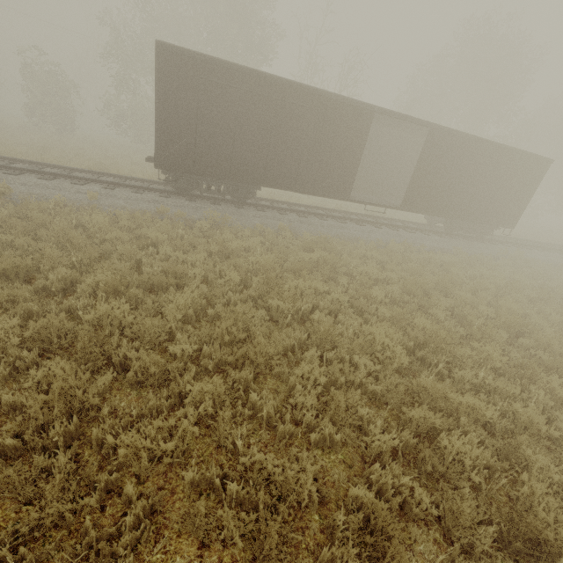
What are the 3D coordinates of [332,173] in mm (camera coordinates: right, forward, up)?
(2151, 11766, 4504)

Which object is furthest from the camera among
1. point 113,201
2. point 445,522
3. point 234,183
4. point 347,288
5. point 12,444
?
point 234,183

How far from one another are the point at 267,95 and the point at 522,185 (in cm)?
1383

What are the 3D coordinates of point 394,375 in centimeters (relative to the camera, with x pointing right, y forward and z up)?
(202, 503, -167)

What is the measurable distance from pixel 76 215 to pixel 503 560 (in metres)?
11.7

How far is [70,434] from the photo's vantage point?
10.4ft

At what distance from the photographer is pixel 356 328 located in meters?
6.17

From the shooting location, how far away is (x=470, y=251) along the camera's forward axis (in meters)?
14.8

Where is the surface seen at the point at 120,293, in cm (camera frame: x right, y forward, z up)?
(-325, 570, -24)

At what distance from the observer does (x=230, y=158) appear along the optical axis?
34.6 ft

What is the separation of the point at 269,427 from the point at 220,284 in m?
3.92

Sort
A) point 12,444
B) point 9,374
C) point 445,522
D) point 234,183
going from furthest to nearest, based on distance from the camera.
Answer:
point 234,183 → point 9,374 → point 445,522 → point 12,444

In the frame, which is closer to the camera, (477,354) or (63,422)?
(63,422)

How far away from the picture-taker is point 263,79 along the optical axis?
9.64 metres

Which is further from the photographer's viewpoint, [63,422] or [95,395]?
[95,395]

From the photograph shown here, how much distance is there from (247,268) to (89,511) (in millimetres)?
5806

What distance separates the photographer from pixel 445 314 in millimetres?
7449

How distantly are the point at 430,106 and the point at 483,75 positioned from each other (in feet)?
20.2

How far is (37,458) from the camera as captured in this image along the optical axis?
9.77 ft

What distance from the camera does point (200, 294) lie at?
6.23 metres

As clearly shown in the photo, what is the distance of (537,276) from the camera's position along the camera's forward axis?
12.6 metres

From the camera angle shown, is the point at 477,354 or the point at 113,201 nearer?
the point at 477,354
